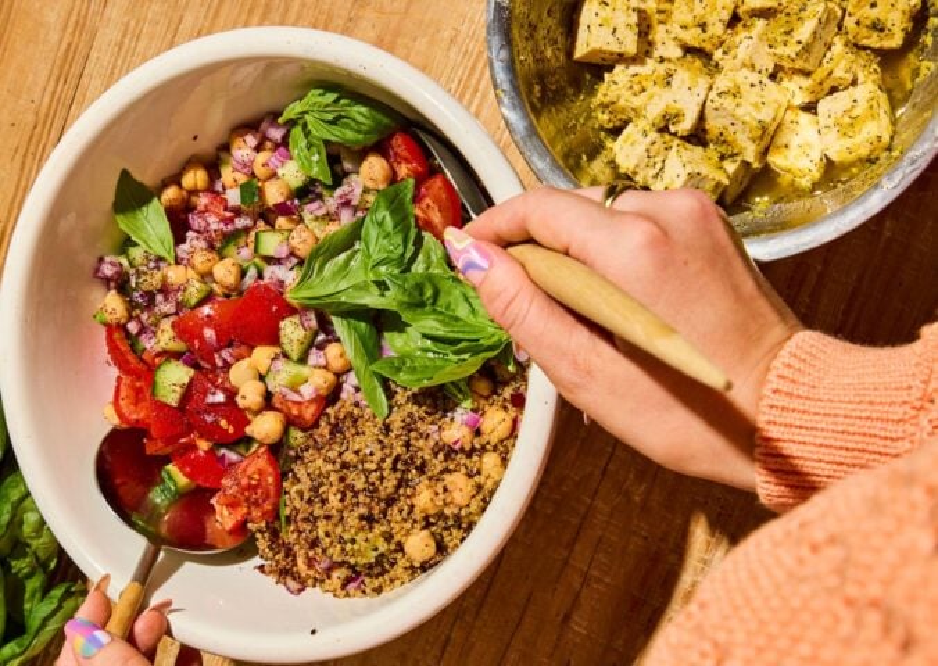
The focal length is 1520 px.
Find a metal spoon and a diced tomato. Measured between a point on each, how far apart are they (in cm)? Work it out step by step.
Metal spoon: pixel (153, 518), depth ~ 60.2 cm
Diced tomato: pixel (250, 491), depth ~ 59.5 cm
Offset in the image plane ~ 4.1 cm
Depth offset = 60.2 - 59.5 = 0.7 cm
Distance = sqrt(offset in the image plane**2 + depth offset**2) = sqrt(4.1**2 + 0.7**2) = 4.2 cm
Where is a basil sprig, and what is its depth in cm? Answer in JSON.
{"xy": [398, 301], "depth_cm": 56.2}
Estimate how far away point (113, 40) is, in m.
0.652
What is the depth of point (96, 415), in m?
0.615
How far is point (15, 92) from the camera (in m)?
0.660
